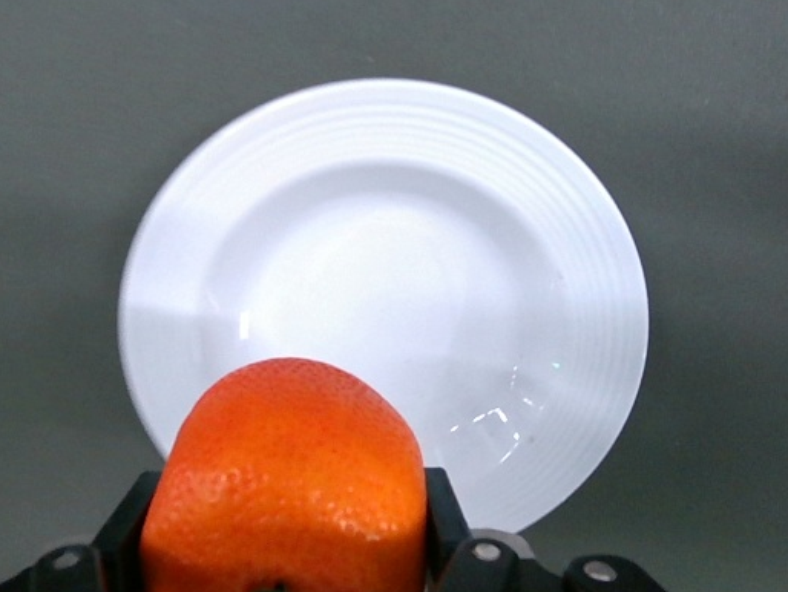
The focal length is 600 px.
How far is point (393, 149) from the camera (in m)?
0.235
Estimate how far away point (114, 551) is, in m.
0.120
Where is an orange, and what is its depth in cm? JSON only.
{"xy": [282, 539], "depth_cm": 11.4}
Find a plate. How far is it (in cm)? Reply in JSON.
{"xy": [397, 232], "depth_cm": 25.7}
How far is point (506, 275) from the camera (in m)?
0.258
